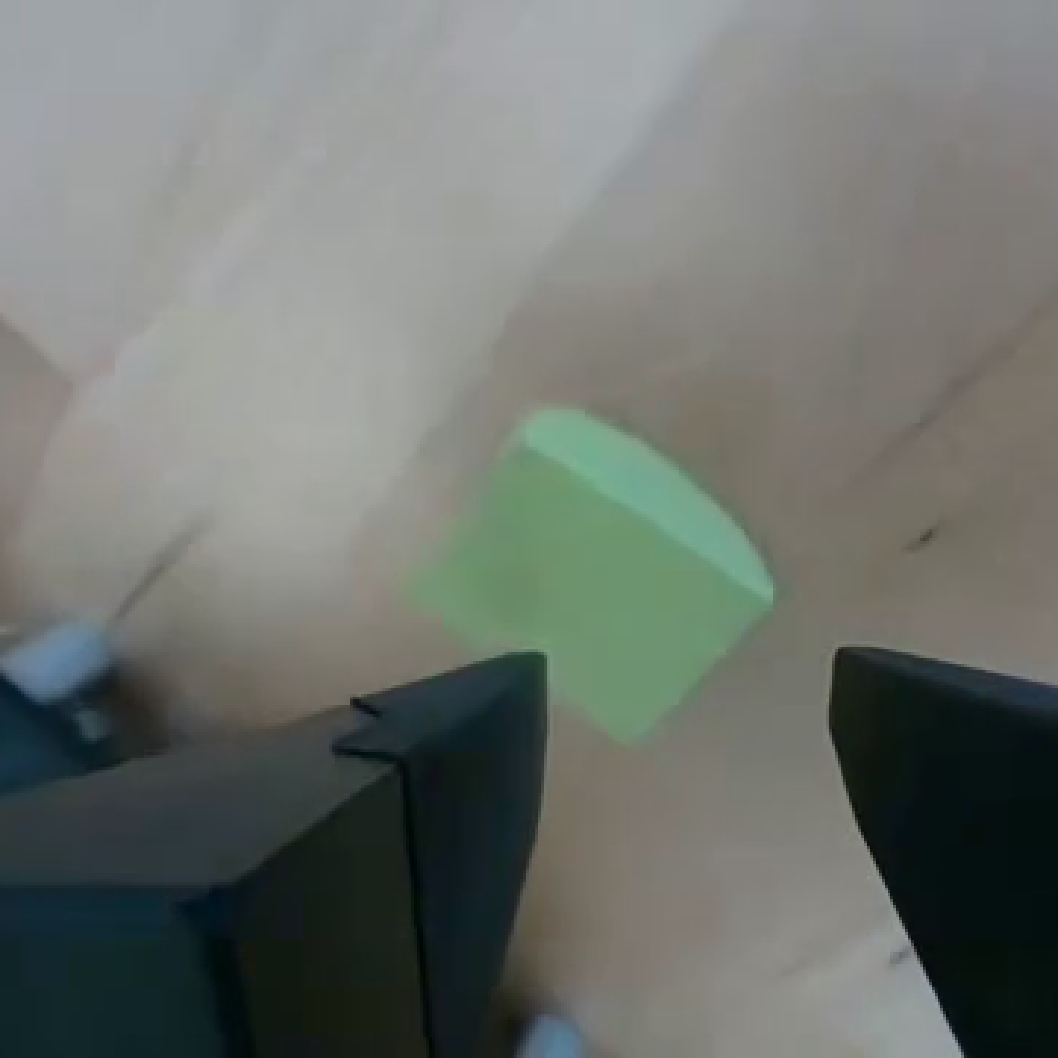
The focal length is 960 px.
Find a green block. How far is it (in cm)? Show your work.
Position in the image: (601, 571)
Edges: (484, 492), (722, 654)
Size in the image = sqrt((722 - 484)^2 + (654 - 492)^2) = 288 px
Real size ≈ 3.9 cm
Depth = focal length * real size / size in the image = 960 * 3.9 / 288 = 13.0 cm
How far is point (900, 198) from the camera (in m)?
0.10
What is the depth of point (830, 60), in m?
0.10
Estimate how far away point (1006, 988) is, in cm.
7.3
